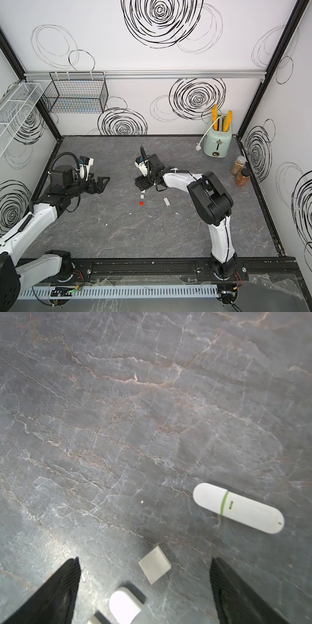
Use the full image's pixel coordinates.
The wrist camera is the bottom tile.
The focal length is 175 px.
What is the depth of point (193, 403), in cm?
14.9
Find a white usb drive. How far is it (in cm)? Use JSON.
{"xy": [238, 507], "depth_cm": 12.1}
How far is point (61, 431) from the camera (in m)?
0.167
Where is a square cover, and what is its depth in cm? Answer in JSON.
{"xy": [154, 564], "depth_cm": 12.3}
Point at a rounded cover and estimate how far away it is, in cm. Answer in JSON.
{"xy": [124, 606], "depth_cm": 12.1}
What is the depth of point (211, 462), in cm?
13.7
